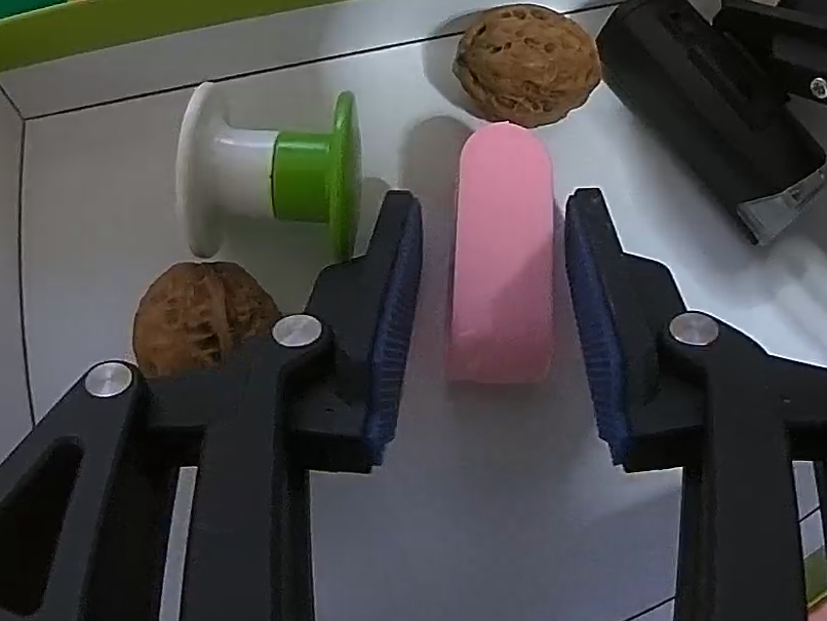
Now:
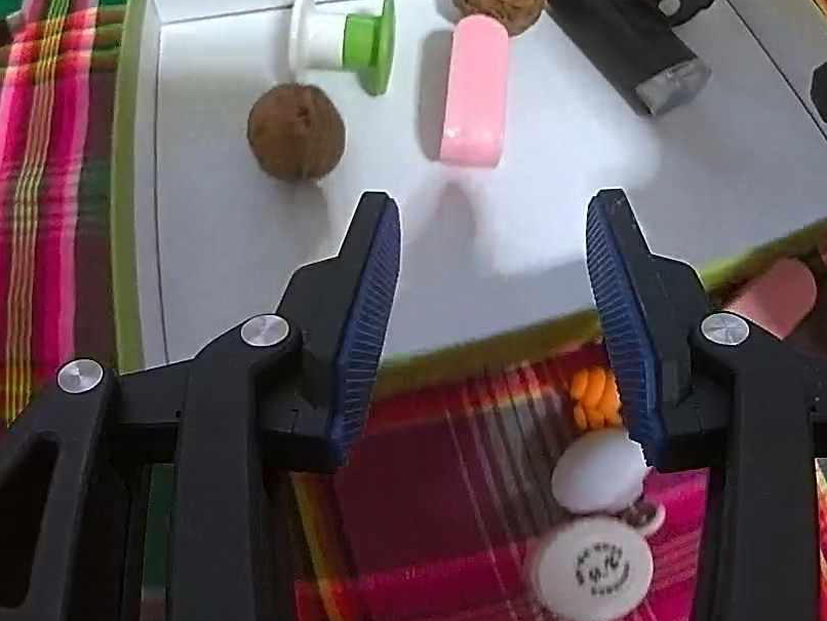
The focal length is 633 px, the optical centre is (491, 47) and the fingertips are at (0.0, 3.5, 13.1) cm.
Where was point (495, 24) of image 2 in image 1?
[525, 134]
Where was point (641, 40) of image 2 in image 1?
[747, 129]
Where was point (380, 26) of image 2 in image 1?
[331, 152]
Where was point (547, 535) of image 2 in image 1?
out of view
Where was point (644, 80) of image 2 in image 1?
[754, 198]
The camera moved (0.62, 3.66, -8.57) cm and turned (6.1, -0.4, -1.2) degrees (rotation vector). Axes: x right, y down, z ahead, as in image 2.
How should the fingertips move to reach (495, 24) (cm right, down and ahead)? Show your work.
In image 1: (525, 134)
Lens distortion: small
Corrected for the turn = (525, 134) rotated by (-6.1, 0.4, 1.2) degrees = (528, 205)
Parallax in y = 205 − 24 = 181 px
Pixels from centre = 205 − 47 = 158 px
Depth = (focal length × move down − pixels from centre × move ahead) ÷ parallax = (633 × 3.66 − 158 × (-8.57)) ÷ 181 = (2316.78 − (-1354.06)) ÷ 181 = 3670.84 ÷ 181 = 20.3 cm
Right of the camera = (x − centre x) × depth ÷ focal length = (495 − 491) × 20.3 ÷ 633 = 0.1 cm
Down from the camera = (y − centre y) × depth ÷ focal length = (24 − 47) × 20.3 ÷ 633 = -0.7 cm
From the fingertips = (right, down, depth) − fingertips = (0.1, -0.7, 20.3) − (0.0, 3.5, 13.1) = (0.1, -4.2, 7.2) cm
Would the fingertips close on that exact spot? no
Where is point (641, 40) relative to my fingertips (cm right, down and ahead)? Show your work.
In image 1: (747, 129)
Lens distortion: significant, but it mostly cancels in the depth
Corrected for the turn = (747, 129) rotated by (-6.1, 0.4, 1.2) degrees = (755, 205)
Parallax in y = 205 − 40 = 165 px
Pixels from centre = 205 − 47 = 158 px
Depth = (focal length × move down − pixels from centre × move ahead) ÷ parallax = (633 × 3.66 − 158 × (-8.57)) ÷ 165 = (2316.78 − (-1354.06)) ÷ 165 = 3670.84 ÷ 165 = 22.2 cm
Right of the camera = (x − centre x) × depth ÷ focal length = (641 − 491) × 22.2 ÷ 633 = 5.3 cm
Down from the camera = (y − centre y) × depth ÷ focal length = (40 − 47) × 22.2 ÷ 633 = -0.2 cm
From the fingertips = (right, down, depth) − fingertips = (5.3, -0.2, 22.2) − (0.0, 3.5, 13.1) = (5.3, -3.7, 9.1) cm
Would the fingertips close on that exact spot? no
